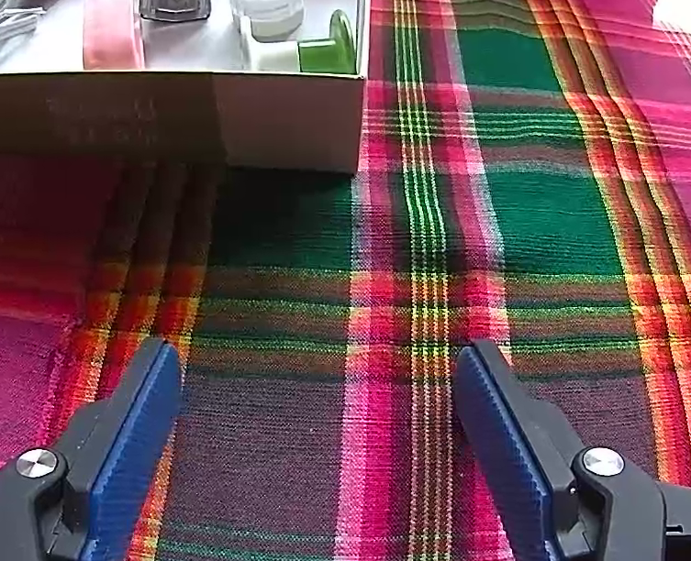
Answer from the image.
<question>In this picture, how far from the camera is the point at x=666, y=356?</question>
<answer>131 mm</answer>
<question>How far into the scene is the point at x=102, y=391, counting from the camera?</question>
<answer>121 mm</answer>
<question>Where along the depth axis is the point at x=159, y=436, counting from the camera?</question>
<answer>101 mm</answer>
